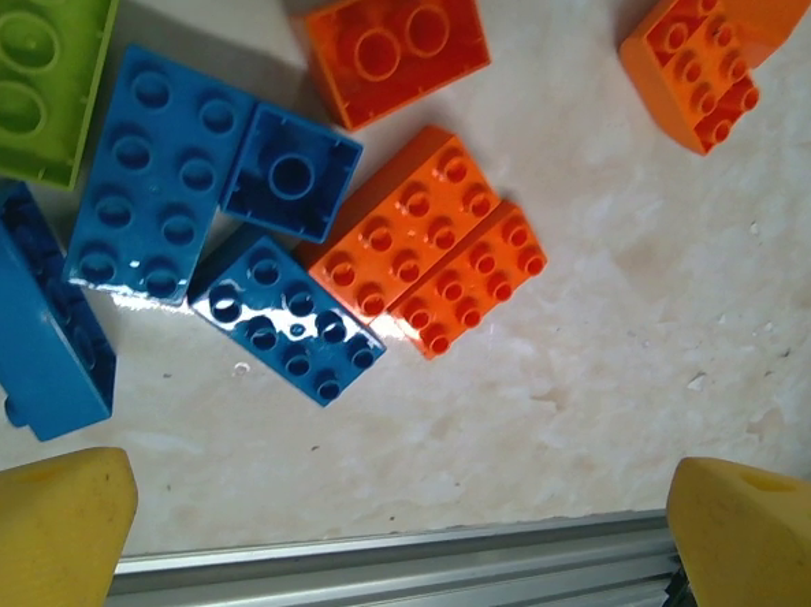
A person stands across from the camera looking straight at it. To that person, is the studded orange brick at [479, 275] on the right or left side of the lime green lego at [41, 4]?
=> Left.
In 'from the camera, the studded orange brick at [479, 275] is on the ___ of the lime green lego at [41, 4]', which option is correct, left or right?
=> Right.
